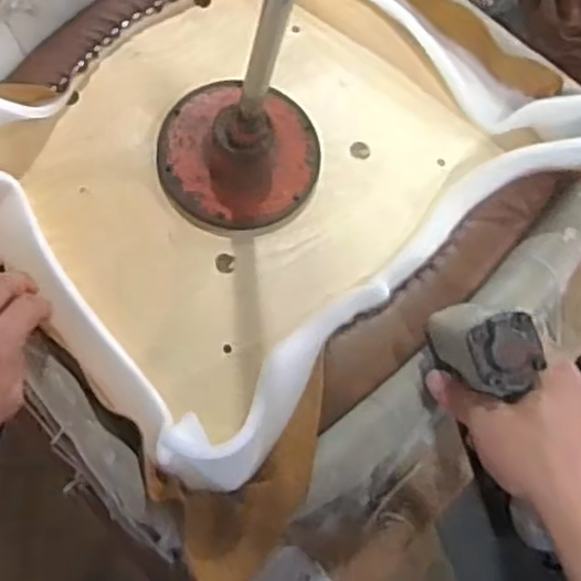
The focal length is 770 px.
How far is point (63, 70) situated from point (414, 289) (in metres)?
0.387

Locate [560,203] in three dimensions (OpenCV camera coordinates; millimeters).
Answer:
(236, -80, 741)

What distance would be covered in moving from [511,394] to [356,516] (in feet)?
0.660

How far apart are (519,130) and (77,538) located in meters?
0.980

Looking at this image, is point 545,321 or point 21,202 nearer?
point 21,202

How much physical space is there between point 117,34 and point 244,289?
0.933 ft

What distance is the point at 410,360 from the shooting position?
0.673m

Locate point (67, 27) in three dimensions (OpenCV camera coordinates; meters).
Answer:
(-0.218, -0.260, 0.722)

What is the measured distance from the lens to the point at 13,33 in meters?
0.688

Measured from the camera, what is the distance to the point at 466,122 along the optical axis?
0.766 metres

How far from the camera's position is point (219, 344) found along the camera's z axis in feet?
2.150

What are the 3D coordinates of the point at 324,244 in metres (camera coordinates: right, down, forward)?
(0.027, -0.042, 0.700)

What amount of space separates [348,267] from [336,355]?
0.280 ft

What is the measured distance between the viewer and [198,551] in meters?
0.573

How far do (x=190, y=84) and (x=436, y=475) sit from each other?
0.419 m

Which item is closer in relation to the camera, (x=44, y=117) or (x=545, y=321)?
(x=44, y=117)

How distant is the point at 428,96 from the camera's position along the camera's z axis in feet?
2.515

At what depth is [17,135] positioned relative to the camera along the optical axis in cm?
67.6

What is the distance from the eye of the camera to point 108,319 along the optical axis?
25.12 inches

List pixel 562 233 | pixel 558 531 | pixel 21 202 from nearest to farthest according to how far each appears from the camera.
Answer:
1. pixel 558 531
2. pixel 21 202
3. pixel 562 233

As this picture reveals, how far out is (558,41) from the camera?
1.097 m

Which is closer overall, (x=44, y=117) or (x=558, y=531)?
(x=558, y=531)

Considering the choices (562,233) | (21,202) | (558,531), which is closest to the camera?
(558,531)
